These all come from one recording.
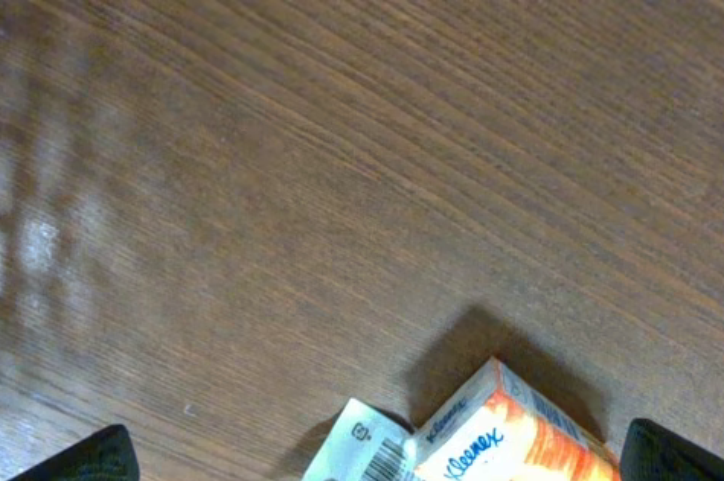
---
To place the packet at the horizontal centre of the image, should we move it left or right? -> Left.
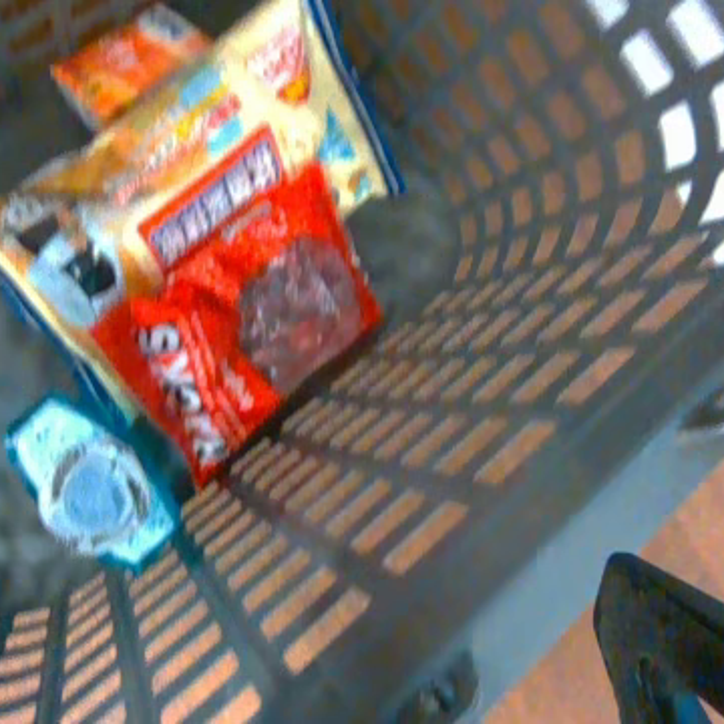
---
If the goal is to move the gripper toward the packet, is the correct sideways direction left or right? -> Left.
